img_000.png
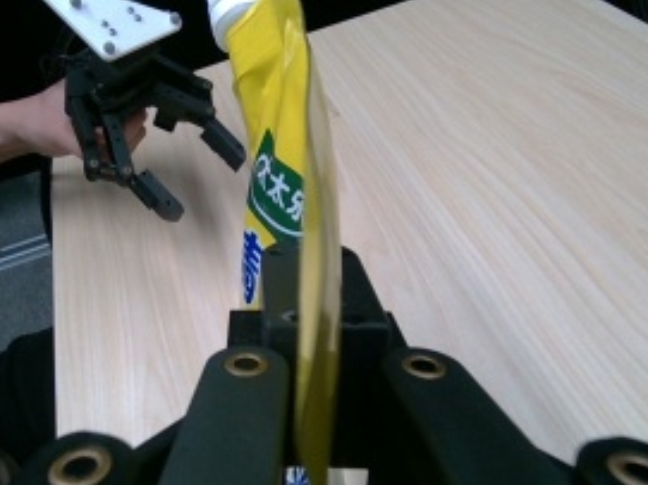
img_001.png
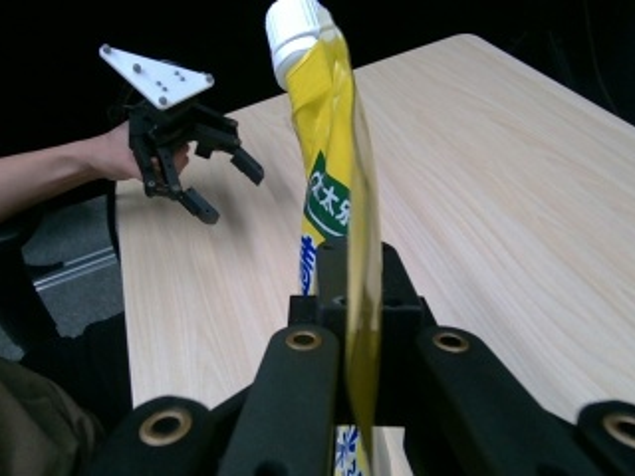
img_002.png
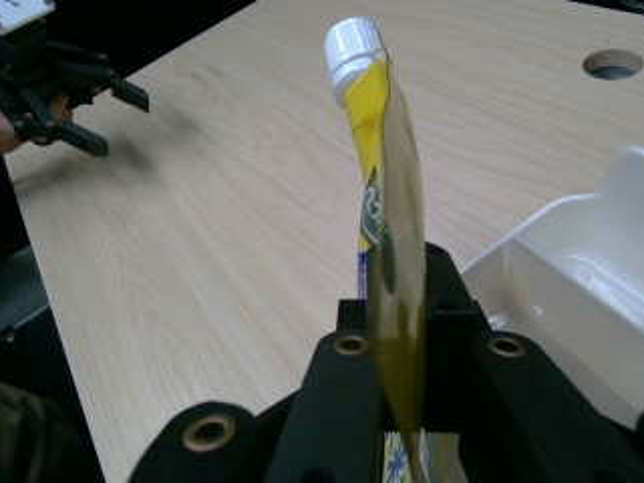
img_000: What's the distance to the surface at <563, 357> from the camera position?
It's roughly 33.1 cm from the lens.
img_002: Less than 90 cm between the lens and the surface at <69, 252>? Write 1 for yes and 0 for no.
1
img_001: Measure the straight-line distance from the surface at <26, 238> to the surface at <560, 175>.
Estimated: 61.4 cm.
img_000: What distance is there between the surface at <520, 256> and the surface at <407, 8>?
37.3 cm
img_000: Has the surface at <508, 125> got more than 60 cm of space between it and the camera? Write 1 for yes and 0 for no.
0
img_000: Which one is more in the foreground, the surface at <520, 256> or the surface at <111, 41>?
Pretty sure it's the surface at <111, 41>.
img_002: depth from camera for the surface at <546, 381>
I'd estimate 5.9 cm.
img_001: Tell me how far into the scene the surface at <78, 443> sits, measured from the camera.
That's 41.5 cm.
